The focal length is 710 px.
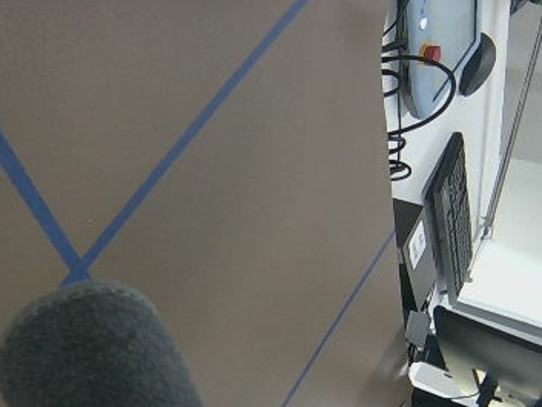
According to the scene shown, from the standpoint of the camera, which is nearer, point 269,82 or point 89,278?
point 89,278

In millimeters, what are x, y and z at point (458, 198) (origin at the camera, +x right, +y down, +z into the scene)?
(354, -6, 1427)

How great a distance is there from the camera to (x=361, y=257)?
850 mm

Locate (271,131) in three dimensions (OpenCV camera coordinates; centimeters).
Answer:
(-0.1, -5.8, 59.3)

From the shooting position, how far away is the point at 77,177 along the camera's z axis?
41.2 centimetres

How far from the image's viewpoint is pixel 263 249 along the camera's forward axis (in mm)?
638

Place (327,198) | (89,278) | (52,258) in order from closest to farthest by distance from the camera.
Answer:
(52,258) < (89,278) < (327,198)

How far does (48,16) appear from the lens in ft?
1.200

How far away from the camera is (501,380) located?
1.197 metres

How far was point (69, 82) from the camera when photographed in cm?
38.9

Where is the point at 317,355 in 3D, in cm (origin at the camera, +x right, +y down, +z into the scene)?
(5.3, 17.4, 81.8)

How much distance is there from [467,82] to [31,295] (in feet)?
3.403

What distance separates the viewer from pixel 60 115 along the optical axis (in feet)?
1.277

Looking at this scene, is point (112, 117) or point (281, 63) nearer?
point (112, 117)

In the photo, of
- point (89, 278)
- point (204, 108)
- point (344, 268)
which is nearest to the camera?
point (89, 278)

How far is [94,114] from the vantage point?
41.2cm

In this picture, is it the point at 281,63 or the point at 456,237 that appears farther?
the point at 456,237

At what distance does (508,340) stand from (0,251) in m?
0.837

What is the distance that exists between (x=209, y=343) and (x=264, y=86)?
0.707 ft

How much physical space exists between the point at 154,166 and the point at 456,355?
867 millimetres

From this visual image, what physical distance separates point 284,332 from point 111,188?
33.9 centimetres

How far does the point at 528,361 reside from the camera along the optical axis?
1.062 m

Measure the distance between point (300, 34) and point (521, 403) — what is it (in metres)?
0.907
